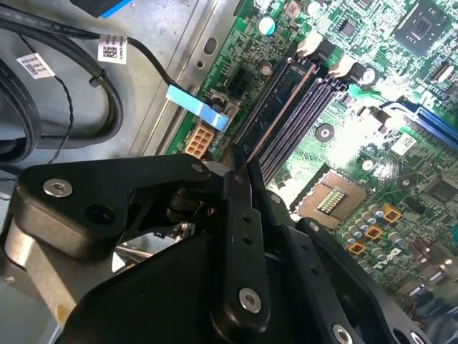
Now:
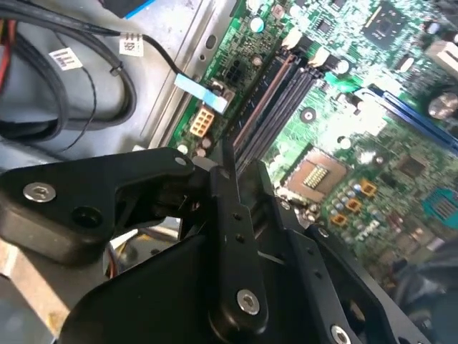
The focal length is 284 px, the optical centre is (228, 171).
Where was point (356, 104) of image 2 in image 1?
[382, 121]
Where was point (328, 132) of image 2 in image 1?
[348, 152]
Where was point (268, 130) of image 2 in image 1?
[277, 150]
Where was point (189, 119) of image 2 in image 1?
[185, 137]
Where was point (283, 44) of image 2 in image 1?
[299, 49]
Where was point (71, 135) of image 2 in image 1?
[45, 155]
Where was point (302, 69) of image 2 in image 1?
[320, 80]
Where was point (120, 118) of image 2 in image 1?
[104, 135]
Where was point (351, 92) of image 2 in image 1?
[378, 106]
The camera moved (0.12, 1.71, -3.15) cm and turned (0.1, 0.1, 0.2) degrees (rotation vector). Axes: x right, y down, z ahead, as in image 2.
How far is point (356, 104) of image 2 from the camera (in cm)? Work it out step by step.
Match in image 1: (382, 121)
Lens distortion: small
With the camera's turn undone = (382, 121) rotated by (-0.1, -0.1, -0.2) degrees = (381, 121)
Shift in x = 381 − 356 = 25 px
Pixels from centre = 381 − 228 = 153 px
Depth = (focal length × move right − pixels from centre × move ahead) / shift = (284 × 0.12 − 153 × (-3.15)) / 25 = (34.08 − (-481.95)) / 25 = 516.03 / 25 = 20.6 cm
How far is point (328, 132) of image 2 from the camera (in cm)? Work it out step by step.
Match in image 1: (348, 152)
Lens distortion: small
With the camera's turn undone = (348, 152) rotated by (-0.1, -0.1, -0.2) degrees = (347, 152)
Shift in y = 152 − 132 = 20 px
Pixels from centre = 152 − 171 = -19 px
Depth = (focal length × move down − pixels from centre × move ahead) / shift = (284 × 1.71 − (-19) × (-3.15)) / 20 = (485.64 − 59.85) / 20 = 425.79 / 20 = 21.3 cm
